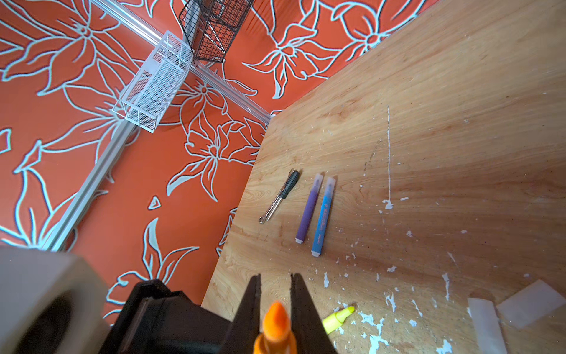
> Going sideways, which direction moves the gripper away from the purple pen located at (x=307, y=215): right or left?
left
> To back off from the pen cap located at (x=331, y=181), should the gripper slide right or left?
left
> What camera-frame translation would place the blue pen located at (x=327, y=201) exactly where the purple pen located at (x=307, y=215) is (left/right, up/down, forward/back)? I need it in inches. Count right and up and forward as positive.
[-1.2, -1.2, 1.2]
